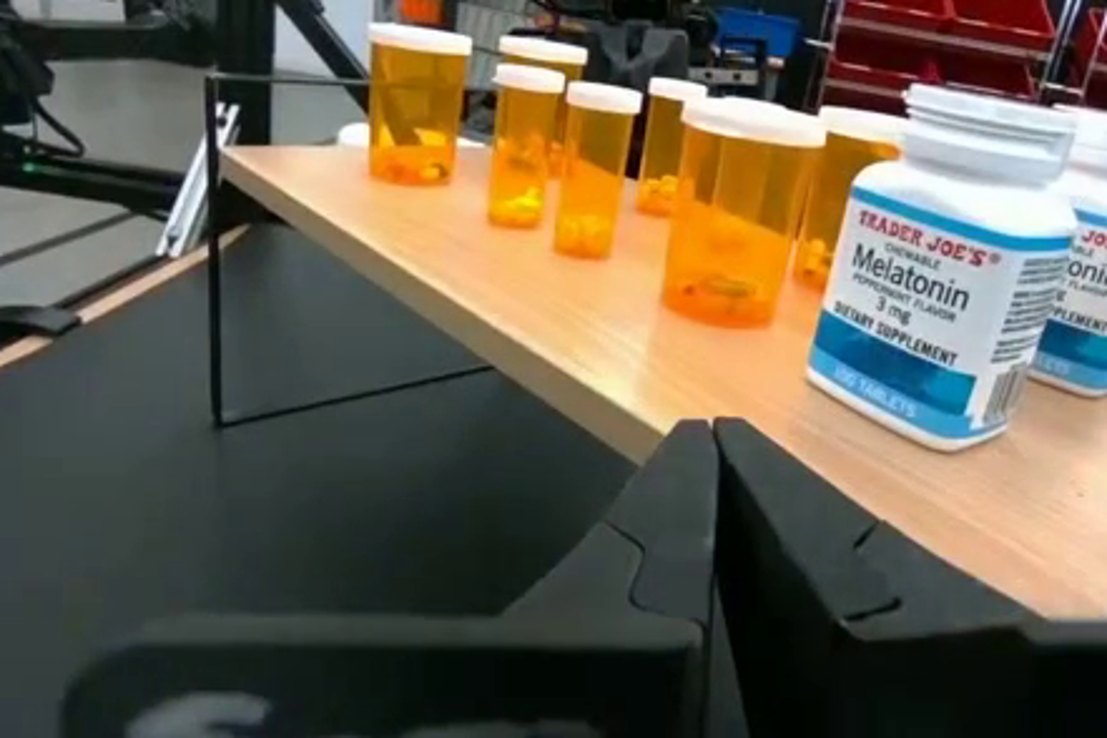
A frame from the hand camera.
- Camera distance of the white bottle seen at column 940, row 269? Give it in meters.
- 0.188 meters
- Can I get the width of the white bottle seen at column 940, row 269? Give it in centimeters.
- 5.3 centimeters
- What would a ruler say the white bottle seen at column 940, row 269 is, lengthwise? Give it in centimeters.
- 8.1 centimeters
